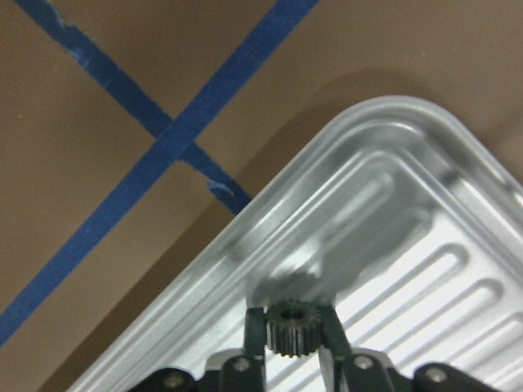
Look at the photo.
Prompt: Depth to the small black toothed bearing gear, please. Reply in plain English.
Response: The z-distance from the camera to the small black toothed bearing gear is 5.5in.

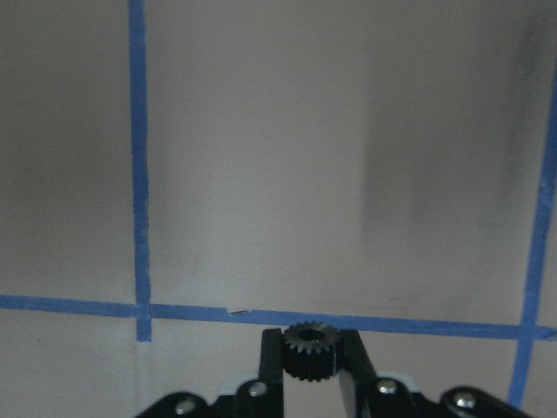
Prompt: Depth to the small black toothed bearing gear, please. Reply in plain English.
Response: The z-distance from the camera to the small black toothed bearing gear is 5.6in.

